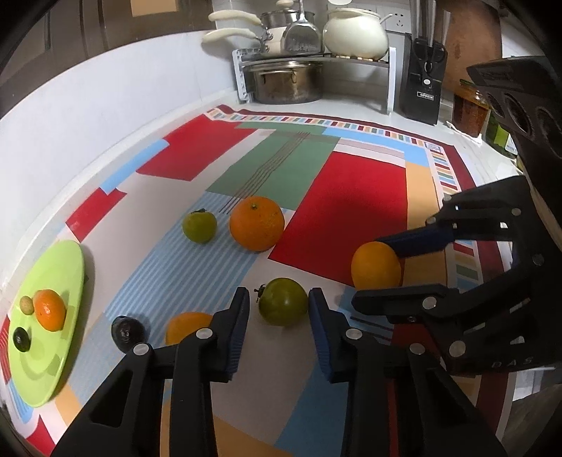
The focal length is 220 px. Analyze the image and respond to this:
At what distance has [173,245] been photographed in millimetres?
178

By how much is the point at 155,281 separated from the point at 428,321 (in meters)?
0.183

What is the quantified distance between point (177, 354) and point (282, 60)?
22.00 inches

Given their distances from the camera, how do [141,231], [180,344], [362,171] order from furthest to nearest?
[362,171]
[141,231]
[180,344]

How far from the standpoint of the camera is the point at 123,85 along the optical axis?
0.234 metres

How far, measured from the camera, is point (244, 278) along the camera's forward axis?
148 millimetres

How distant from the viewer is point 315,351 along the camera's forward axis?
11.0 centimetres

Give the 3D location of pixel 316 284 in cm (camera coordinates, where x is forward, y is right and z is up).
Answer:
(14.0, 2.5, -3.1)

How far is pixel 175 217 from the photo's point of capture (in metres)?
0.203

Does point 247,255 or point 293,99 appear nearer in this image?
point 247,255

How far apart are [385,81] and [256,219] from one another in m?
0.639

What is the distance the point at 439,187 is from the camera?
19.9 centimetres

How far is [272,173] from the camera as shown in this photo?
23.6 centimetres

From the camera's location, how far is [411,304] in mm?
84

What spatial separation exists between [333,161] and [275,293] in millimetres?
193

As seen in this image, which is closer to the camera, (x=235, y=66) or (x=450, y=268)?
(x=450, y=268)

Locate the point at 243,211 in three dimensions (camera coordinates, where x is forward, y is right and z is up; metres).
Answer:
(0.147, -0.024, 0.019)
